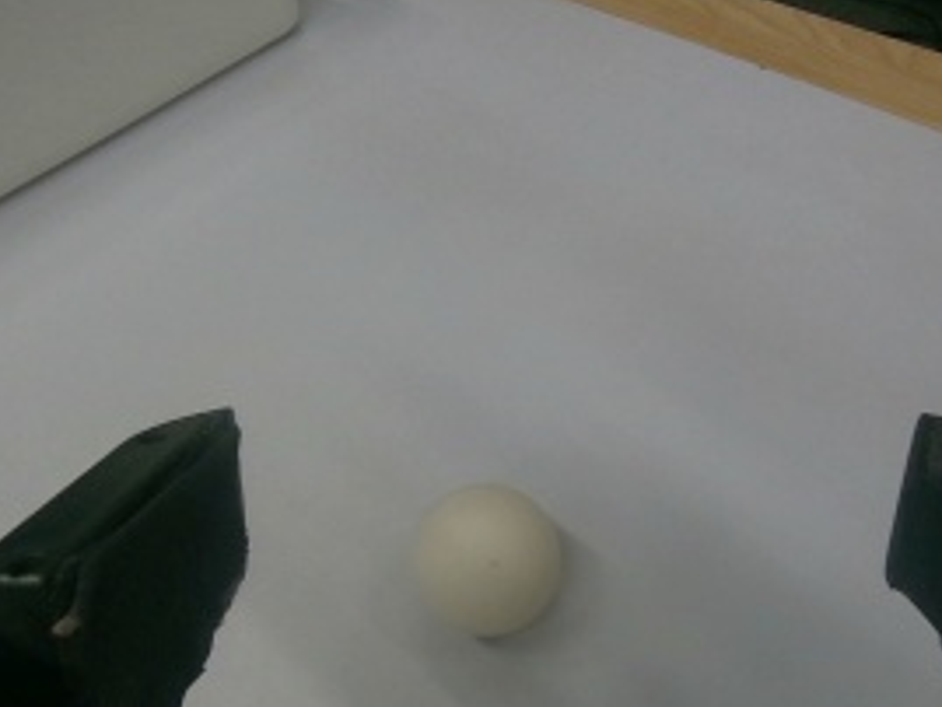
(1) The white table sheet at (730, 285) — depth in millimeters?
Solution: 287 millimeters
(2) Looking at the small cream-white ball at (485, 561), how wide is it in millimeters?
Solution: 38 millimeters
